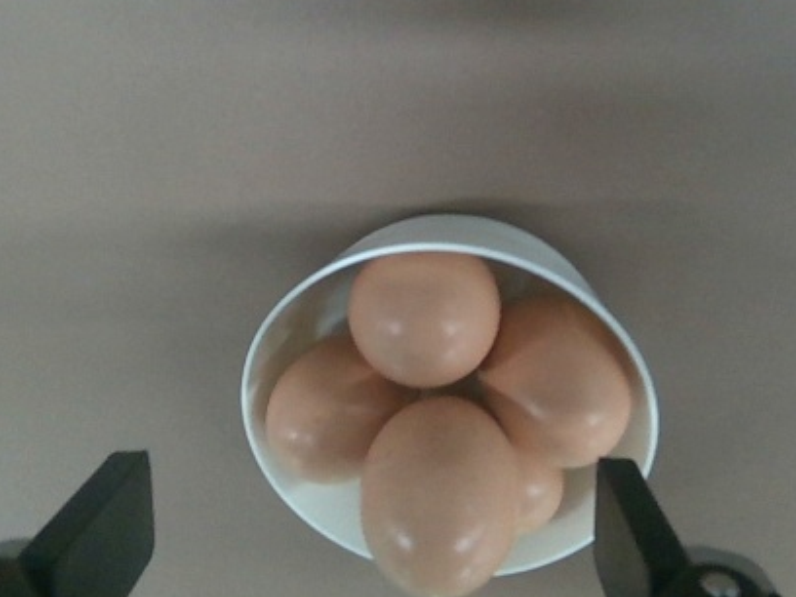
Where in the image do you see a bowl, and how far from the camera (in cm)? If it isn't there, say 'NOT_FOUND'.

(445, 227), 22.0 cm

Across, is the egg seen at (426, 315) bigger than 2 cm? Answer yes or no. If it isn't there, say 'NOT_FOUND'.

yes

